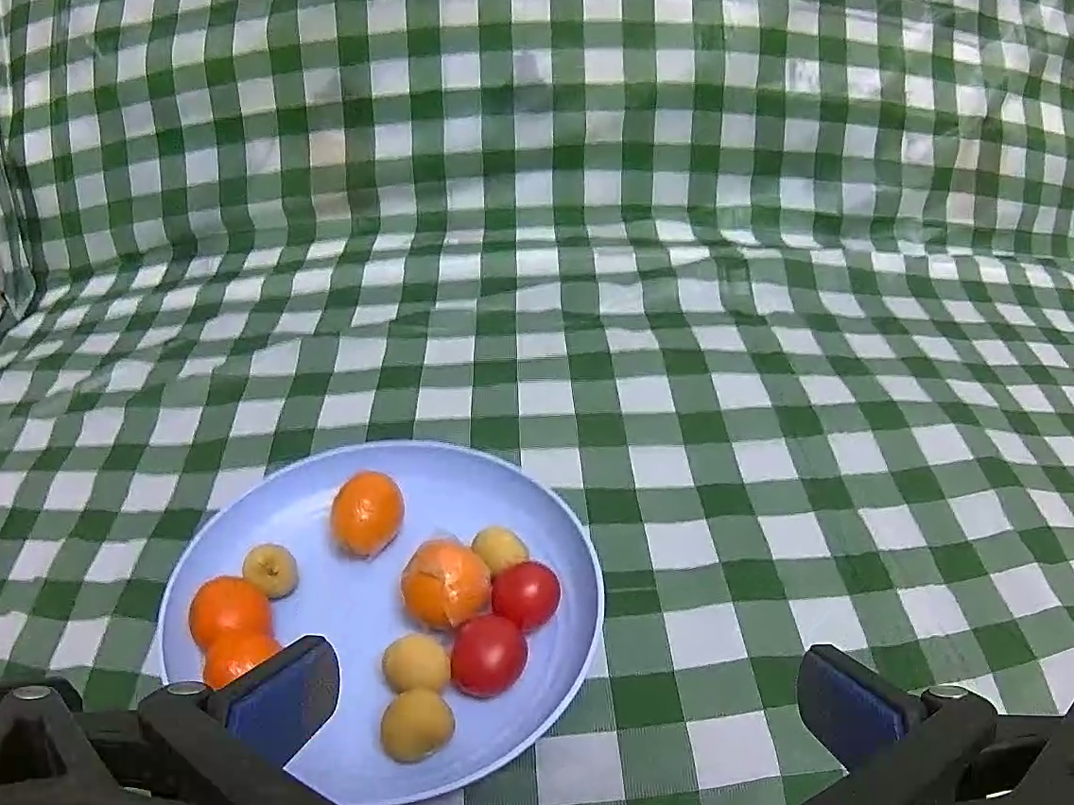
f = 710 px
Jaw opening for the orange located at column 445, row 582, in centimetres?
Close to 3.7 cm.
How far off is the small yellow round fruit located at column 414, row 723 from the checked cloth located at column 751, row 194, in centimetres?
approx 56.1 cm
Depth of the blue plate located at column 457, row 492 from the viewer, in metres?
Looks like 0.360 m.
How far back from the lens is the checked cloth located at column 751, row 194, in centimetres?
It's 61.4 cm away.
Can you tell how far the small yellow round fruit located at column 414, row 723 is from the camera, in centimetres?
25.2 cm.
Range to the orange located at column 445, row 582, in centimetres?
About 28.8 cm from the camera.
